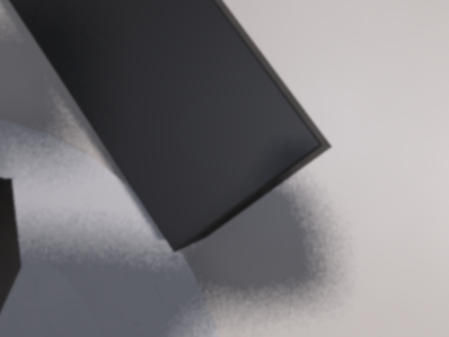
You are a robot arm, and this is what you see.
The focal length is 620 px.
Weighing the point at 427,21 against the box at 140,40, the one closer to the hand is the box.
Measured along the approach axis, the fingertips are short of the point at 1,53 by 0.198 metres.
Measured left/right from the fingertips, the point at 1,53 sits 0.105 metres left.
